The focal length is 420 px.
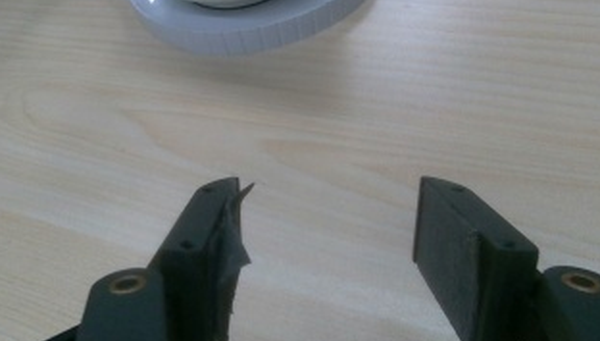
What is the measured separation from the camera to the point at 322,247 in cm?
16.6

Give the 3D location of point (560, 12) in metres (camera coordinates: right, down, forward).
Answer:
(0.135, -0.082, 0.220)

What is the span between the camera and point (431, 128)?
19.1 centimetres

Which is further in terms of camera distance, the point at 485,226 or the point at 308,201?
the point at 308,201

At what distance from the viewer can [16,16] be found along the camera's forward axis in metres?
0.291

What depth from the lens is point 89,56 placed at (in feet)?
0.835

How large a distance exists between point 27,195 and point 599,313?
0.743 feet

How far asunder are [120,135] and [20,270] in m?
0.077

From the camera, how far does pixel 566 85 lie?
0.635 ft

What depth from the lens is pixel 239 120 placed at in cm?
20.9

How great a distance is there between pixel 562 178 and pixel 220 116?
155 mm

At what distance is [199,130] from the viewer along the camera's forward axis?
0.209 m

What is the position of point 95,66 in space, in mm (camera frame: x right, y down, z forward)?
(-123, -62, 248)

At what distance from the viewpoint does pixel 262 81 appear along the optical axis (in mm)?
222

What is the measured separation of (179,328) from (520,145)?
16.2 cm

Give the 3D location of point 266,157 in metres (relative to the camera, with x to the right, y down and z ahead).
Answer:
(-0.016, -0.006, 0.195)

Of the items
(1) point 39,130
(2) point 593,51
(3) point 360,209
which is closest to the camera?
(3) point 360,209

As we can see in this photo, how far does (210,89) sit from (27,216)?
108mm

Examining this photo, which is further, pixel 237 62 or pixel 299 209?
pixel 237 62

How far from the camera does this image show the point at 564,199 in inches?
6.44

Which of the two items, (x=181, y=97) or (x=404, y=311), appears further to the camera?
(x=181, y=97)

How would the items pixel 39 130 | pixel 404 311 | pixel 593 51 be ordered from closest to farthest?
pixel 404 311 → pixel 593 51 → pixel 39 130

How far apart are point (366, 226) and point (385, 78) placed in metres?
0.083
